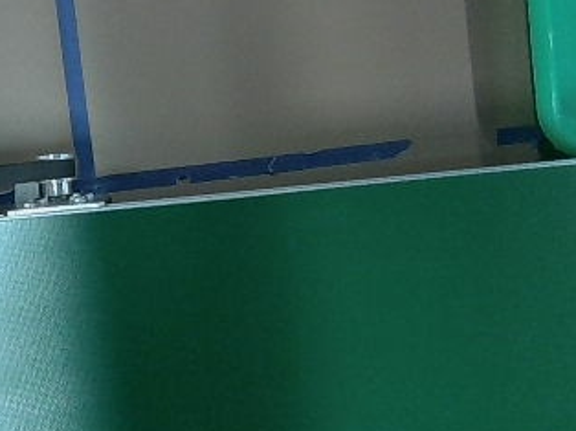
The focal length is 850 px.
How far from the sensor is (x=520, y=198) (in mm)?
444

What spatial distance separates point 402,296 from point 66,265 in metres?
0.17

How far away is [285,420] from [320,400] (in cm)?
2.0

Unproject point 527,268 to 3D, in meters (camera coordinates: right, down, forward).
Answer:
(0.119, 0.027, 0.449)

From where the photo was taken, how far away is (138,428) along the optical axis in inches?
16.42

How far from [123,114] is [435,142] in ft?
0.59

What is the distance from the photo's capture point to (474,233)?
441mm

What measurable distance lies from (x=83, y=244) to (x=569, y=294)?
0.808ft

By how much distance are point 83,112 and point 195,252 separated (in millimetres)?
115

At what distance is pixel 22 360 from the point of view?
0.40 metres

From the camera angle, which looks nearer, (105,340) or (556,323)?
(105,340)

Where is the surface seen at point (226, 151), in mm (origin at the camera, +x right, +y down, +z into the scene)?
(-35, -37, 485)

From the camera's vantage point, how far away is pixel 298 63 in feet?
1.60

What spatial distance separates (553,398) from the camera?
0.46 meters

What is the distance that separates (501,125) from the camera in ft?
1.69

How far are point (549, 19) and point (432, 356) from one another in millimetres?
198

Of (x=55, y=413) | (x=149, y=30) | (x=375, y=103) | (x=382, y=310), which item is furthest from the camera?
(x=375, y=103)

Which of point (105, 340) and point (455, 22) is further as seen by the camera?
point (455, 22)

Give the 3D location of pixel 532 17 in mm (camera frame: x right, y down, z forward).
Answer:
(134, -109, 488)

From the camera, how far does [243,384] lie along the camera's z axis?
42.5cm

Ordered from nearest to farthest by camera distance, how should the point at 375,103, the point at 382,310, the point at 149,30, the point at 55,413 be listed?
1. the point at 55,413
2. the point at 382,310
3. the point at 149,30
4. the point at 375,103

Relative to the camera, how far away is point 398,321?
43.8 cm

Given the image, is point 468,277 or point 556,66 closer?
point 468,277
